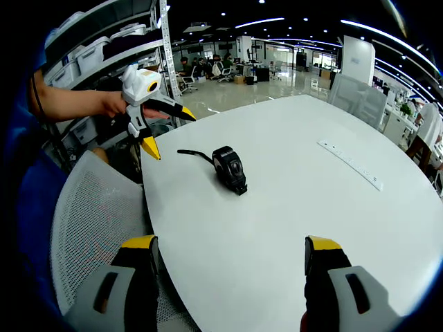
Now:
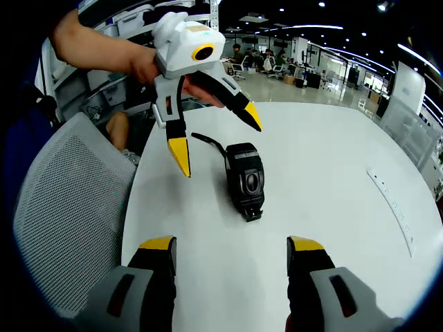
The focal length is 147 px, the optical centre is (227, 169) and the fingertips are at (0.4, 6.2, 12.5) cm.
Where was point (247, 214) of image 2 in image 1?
[238, 190]
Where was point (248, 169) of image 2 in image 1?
[231, 160]
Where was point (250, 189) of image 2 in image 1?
[236, 172]
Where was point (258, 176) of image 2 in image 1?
[238, 163]
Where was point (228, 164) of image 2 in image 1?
[218, 162]
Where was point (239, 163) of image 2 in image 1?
[225, 158]
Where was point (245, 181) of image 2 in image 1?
[231, 168]
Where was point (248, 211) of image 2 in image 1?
[238, 187]
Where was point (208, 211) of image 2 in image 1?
[212, 197]
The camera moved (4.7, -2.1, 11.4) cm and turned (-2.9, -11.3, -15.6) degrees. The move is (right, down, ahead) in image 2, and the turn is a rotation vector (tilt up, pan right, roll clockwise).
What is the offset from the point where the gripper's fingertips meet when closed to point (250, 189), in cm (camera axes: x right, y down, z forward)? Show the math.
Same point in image 1: (236, 172)
Lens distortion: small
Corrected for the turn = (236, 172) rotated by (2.9, 11.3, 15.6) degrees = (265, 171)
Shift in y = 171 - 189 = -18 px
Pixels from centre = 171 - 169 = 2 px
Depth = (focal length · move down - pixels from centre · move ahead) / shift = (147 · (-2.1) - 2 · 11.4) / (-18) = (-308.7 - 22.8) / (-18) = -331.5 / (-18) = 18.4 cm
Right of the camera ≈ 3.0 cm
Down from the camera ≈ 2.6 cm
From the fingertips = (right, down, depth) - fingertips = (3.0, 2.6, 18.4) - (0.4, 6.2, 12.5) = (2.6, -3.6, 5.9) cm
Between the fingers? no
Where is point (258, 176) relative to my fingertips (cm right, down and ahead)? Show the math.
Same point in image 1: (238, 163)
Lens distortion: too large to triangulate
Depth ≈ 18.8 cm
Right of the camera = (x - centre x) · depth / focal length = (258 - 227) · 18.8 / 147 = 4.0 cm
Down from the camera = (y - centre y) · depth / focal length = (176 - 169) · 18.8 / 147 = 0.9 cm
From the fingertips = (right, down, depth) - fingertips = (4.0, 0.9, 18.8) - (0.4, 6.2, 12.5) = (3.6, -5.3, 6.3) cm
Between the fingers? no
